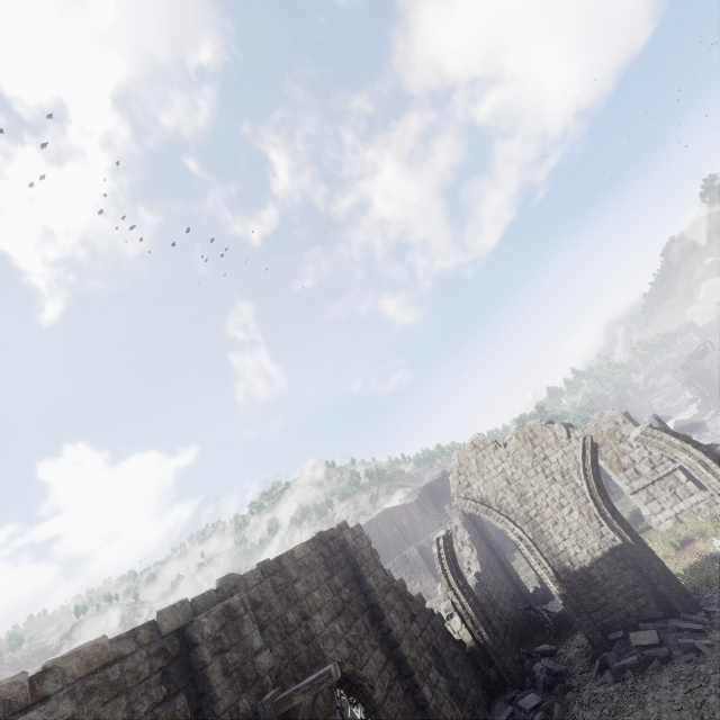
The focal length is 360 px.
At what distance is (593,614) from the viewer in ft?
38.4

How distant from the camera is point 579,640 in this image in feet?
44.7

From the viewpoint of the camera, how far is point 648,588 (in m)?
11.2

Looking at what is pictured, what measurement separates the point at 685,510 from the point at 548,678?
13.0 meters

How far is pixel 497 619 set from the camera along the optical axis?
16344 mm

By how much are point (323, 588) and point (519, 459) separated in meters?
8.25

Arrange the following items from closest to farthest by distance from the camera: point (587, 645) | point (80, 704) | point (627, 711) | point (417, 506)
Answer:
point (80, 704) < point (627, 711) < point (587, 645) < point (417, 506)

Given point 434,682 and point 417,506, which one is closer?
point 434,682

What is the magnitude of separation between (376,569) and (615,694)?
6997 mm

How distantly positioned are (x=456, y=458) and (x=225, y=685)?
10.5 m

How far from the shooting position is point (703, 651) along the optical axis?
9172mm

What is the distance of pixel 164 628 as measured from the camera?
20.3ft

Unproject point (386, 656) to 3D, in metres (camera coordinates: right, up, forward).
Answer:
(0.72, -8.03, 9.75)

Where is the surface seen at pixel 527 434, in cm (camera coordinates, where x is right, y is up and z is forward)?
(624, -279, 1345)

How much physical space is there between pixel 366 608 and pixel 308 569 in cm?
228

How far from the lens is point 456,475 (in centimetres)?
1438

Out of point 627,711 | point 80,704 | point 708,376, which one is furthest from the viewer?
point 708,376

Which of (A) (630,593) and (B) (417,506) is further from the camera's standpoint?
(B) (417,506)

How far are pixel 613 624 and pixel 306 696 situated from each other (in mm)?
11169

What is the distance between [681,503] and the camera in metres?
18.9

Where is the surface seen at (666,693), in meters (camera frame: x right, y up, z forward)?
(7.34, -7.99, 8.62)

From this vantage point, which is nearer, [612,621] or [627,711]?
[627,711]

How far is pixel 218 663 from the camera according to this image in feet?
20.6
